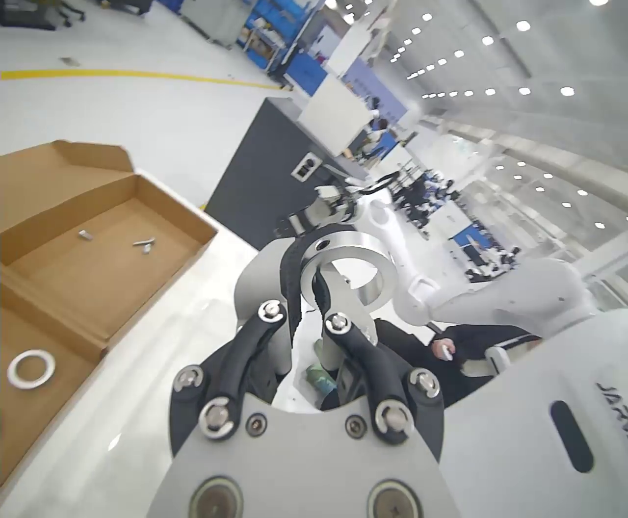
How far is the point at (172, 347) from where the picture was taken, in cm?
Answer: 41.1cm
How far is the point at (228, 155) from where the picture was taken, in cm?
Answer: 240.1cm
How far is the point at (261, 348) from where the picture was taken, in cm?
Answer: 8.1cm
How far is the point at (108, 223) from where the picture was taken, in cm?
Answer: 46.3cm
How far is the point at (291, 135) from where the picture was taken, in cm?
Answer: 100.9cm
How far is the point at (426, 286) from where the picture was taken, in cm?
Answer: 59.5cm
